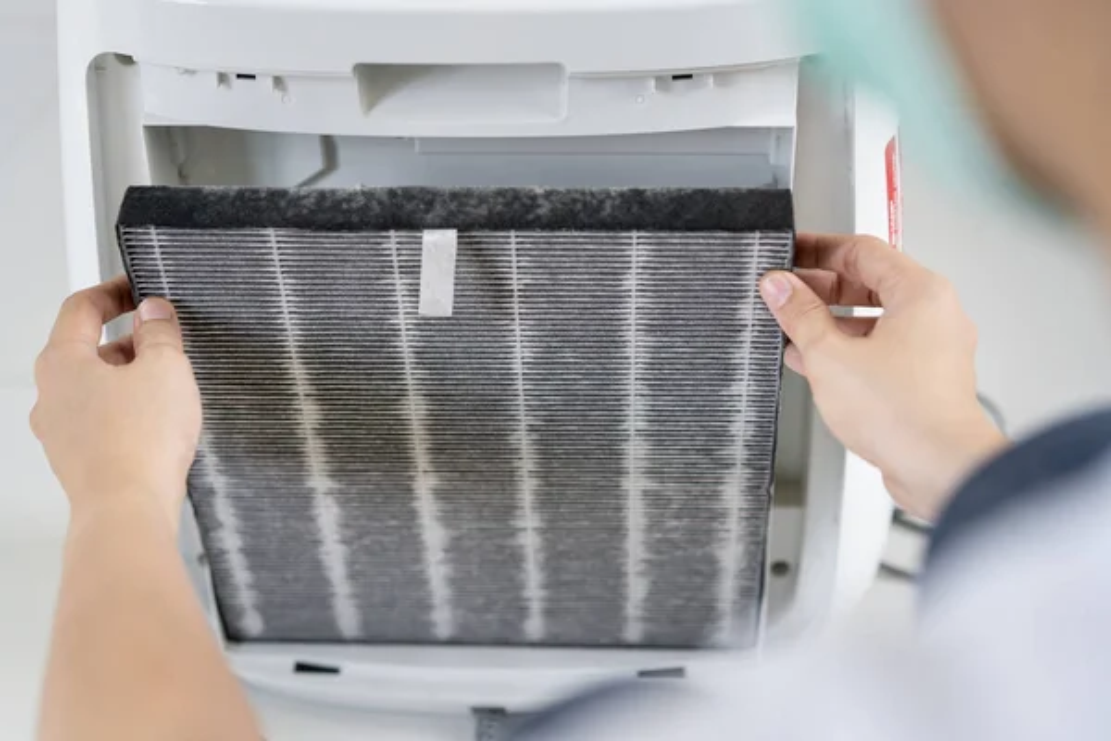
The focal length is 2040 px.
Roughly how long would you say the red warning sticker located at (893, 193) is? ~2.5 inches
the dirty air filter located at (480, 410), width ~13.4 inches
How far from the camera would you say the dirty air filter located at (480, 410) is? ~47.4 inches
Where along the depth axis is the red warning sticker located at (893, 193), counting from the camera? ~46.9 inches
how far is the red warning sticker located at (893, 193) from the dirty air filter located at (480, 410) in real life ~10.8 inches
